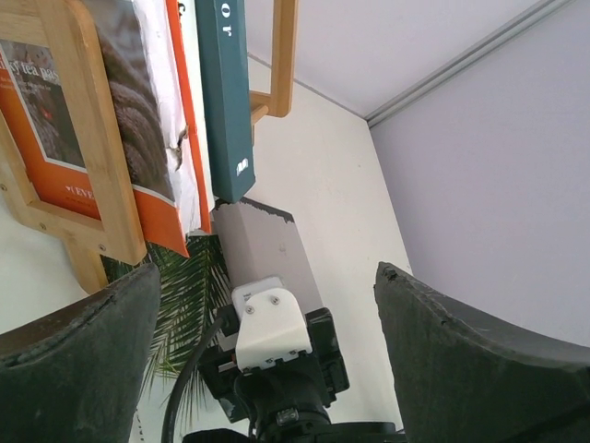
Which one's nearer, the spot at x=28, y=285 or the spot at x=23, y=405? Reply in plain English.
The spot at x=23, y=405, it seems.
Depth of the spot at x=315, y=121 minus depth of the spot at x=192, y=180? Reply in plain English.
Looks like 22.7 inches.
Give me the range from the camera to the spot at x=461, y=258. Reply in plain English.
36.0 inches from the camera.
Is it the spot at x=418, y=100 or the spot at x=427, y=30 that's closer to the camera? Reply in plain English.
Looks like the spot at x=427, y=30.
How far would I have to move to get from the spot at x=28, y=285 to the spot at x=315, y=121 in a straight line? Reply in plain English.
The distance is about 25.9 inches.
